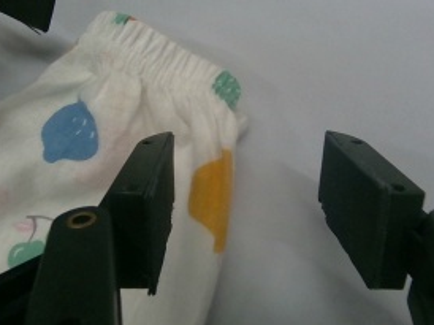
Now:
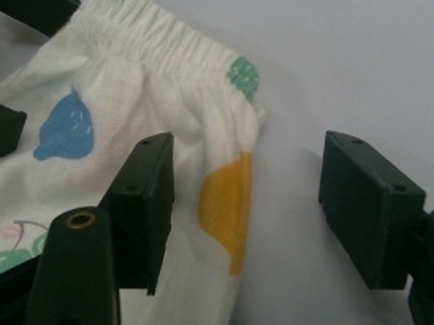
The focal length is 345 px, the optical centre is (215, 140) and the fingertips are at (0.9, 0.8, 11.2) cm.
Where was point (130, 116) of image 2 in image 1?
[130, 122]
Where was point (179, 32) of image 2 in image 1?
[171, 51]
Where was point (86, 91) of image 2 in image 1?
[92, 101]
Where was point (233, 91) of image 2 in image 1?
[217, 100]
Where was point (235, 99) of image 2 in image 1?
[218, 106]
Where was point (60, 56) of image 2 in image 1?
[69, 71]
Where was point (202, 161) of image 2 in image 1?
[191, 158]
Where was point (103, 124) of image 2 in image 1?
[107, 129]
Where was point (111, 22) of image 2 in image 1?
[114, 43]
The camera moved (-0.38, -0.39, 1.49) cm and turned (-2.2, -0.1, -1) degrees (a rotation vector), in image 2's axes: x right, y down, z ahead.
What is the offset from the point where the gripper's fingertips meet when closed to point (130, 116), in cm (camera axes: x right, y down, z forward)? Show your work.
Same point in image 1: (130, 122)
Lens distortion: small
Corrected for the turn = (130, 122) rotated by (2.2, 0.1, 1) degrees = (131, 107)
Parallax in y = 107 - 116 = -9 px, too small to triangulate
Estimated depth ≈ 10.8 cm
Right of the camera = (x - centre x) × depth / focal length = (130 - 215) × 10.8 / 345 = -2.7 cm
Down from the camera = (y - centre y) × depth / focal length = (116 - 140) × 10.8 / 345 = -0.8 cm
Offset = (right, down, depth) - fingertips = (-2.7, -0.8, 10.8) - (0.9, 0.8, 11.2) = (-3.6, -1.6, -0.4) cm
If I closed now, would that point be between the fingertips? maybe
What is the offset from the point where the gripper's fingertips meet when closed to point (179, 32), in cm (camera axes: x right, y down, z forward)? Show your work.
Same point in image 1: (171, 51)
Lens distortion: small
Corrected for the turn = (171, 51) rotated by (2.2, 0.1, 1) degrees = (173, 36)
Parallax in x = 173 - 179 = -6 px, too small to triangulate
Estimated depth ≈ 12.0 cm
Right of the camera = (x - centre x) × depth / focal length = (179 - 215) × 12.0 / 345 = -1.3 cm
Down from the camera = (y - centre y) × depth / focal length = (32 - 140) × 12.0 / 345 = -3.8 cm
Offset = (right, down, depth) - fingertips = (-1.3, -3.8, 12.0) - (0.9, 0.8, 11.2) = (-2.2, -4.6, 0.8) cm
If I closed now, would that point be between the fingertips? no
